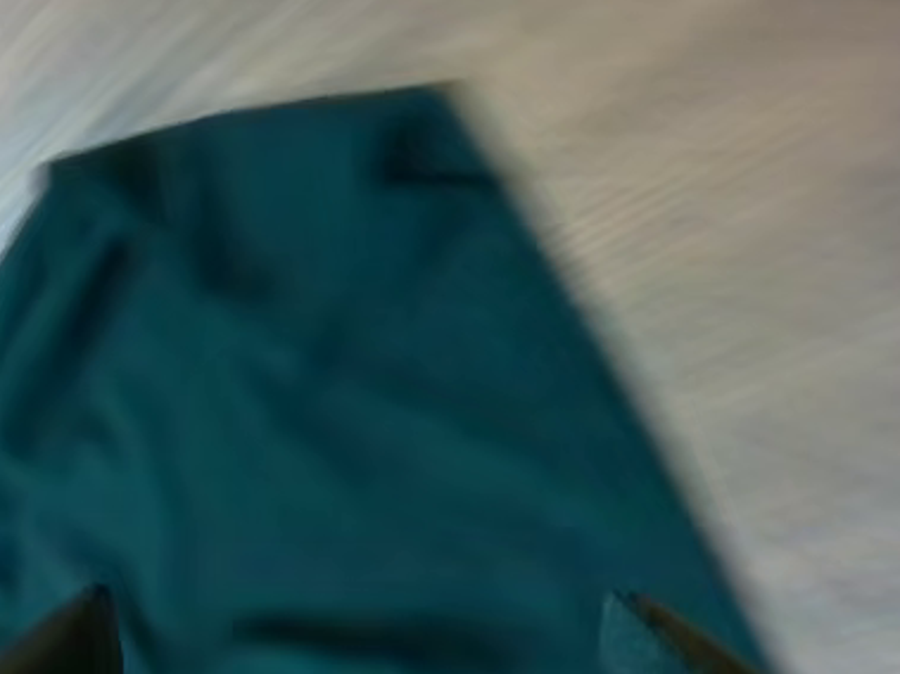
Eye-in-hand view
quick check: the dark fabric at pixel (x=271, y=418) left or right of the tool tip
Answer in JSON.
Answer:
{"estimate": "left"}
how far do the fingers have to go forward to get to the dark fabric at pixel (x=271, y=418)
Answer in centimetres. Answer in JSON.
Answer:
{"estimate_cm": 16.5}
